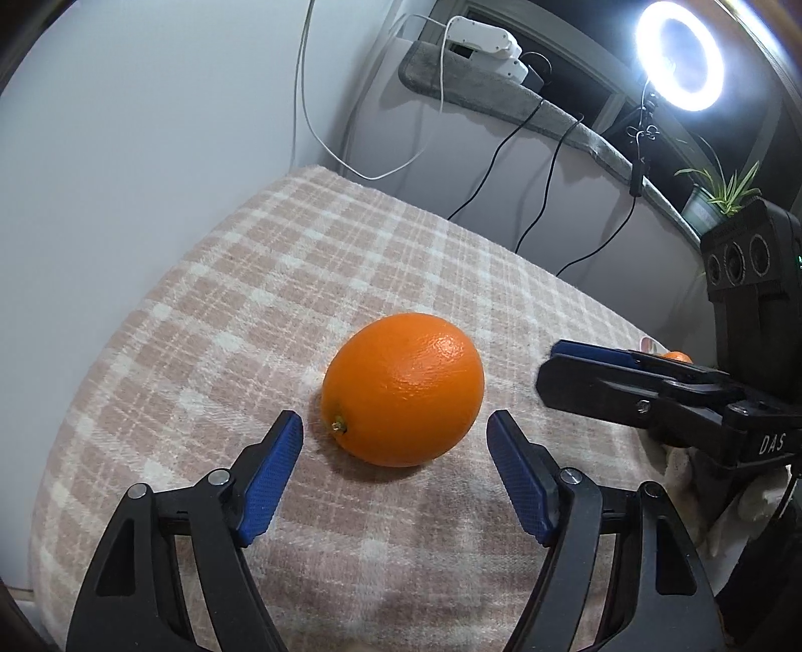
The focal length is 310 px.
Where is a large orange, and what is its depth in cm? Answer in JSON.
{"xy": [402, 392], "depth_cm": 10.3}
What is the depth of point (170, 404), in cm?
11.2
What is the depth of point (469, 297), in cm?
24.4
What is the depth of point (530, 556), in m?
0.120
